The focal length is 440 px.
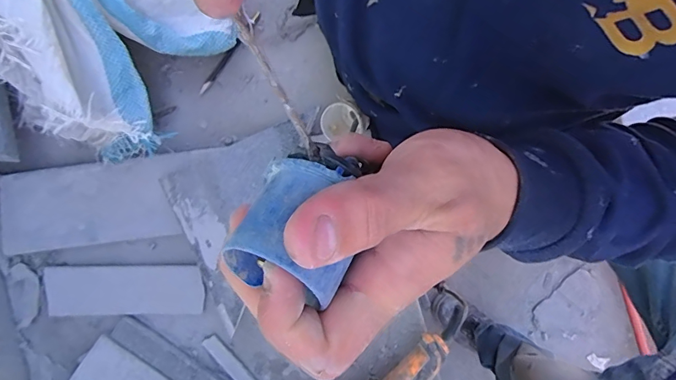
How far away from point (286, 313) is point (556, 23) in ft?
0.57

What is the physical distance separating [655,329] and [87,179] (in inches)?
30.56

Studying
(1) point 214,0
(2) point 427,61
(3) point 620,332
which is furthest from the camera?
(3) point 620,332

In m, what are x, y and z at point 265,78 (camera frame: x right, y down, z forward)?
(-0.091, -0.138, 0.548)

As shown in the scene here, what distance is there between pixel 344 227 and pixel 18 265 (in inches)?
21.08

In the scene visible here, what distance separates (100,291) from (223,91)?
278 millimetres

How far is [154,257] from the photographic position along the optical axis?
0.52 metres

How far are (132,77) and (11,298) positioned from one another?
11.67 inches

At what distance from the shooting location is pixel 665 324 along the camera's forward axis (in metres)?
0.60

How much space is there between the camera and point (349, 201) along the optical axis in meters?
0.14

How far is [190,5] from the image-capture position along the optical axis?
19.50 inches

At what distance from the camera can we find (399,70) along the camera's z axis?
33.8 cm

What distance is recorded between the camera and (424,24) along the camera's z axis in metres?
0.28

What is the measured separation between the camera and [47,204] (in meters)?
0.51

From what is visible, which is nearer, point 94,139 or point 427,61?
point 427,61

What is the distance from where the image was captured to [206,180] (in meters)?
0.49

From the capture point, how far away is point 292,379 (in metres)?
0.52

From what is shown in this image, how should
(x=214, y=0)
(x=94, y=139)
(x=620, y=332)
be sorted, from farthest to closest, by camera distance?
(x=620, y=332), (x=94, y=139), (x=214, y=0)

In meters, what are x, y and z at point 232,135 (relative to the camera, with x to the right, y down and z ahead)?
(-0.130, -0.066, 0.540)

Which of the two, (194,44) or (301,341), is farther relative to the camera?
(194,44)

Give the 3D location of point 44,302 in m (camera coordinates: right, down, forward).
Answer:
(-0.343, 0.131, 0.515)

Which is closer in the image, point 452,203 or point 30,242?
point 452,203

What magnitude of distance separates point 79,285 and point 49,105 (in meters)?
0.22
